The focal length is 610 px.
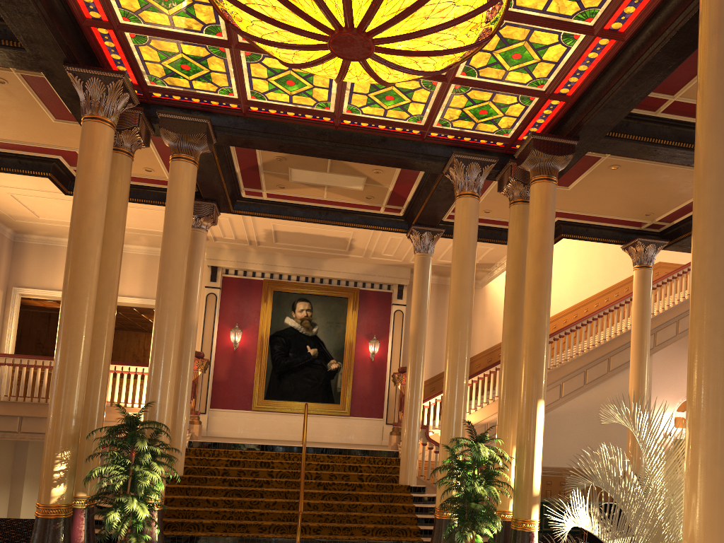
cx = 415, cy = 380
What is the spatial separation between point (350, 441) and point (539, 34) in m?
11.5

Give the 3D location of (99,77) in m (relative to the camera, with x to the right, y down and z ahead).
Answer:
(-3.63, -3.50, 7.08)

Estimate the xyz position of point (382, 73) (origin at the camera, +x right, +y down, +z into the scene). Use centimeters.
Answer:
(-34, -326, 652)

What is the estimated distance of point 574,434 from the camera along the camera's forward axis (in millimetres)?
13723

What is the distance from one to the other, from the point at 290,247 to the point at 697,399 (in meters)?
13.4

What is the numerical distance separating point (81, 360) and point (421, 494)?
6.42 metres

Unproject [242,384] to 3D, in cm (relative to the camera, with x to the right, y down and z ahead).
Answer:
(-434, 8, 1592)

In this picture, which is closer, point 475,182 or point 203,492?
point 475,182

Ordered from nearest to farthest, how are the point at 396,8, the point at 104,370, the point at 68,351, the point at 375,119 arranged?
the point at 396,8
the point at 68,351
the point at 104,370
the point at 375,119

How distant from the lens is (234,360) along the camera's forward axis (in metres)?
15.9

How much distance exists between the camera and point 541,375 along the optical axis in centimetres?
793

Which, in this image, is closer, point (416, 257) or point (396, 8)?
point (396, 8)

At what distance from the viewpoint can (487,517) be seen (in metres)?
8.01

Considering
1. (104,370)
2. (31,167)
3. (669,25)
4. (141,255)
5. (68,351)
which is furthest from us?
(141,255)

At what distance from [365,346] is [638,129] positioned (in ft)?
32.0

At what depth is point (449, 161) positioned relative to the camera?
8.89 m

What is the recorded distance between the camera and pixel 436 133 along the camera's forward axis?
863 cm

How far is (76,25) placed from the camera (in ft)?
22.0

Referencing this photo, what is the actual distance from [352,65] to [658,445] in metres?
4.98

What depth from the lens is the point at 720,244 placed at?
10.3ft

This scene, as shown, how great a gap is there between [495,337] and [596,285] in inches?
137

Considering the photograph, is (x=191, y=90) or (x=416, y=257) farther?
(x=416, y=257)

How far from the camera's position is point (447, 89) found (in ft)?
24.7
